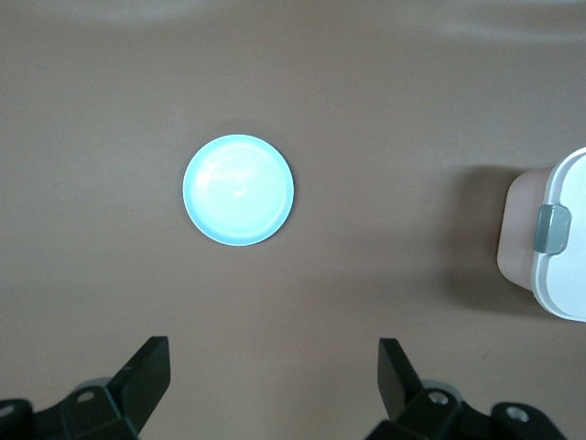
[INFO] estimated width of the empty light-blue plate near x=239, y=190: 7.4 inches
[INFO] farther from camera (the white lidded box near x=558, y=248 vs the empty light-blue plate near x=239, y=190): the empty light-blue plate
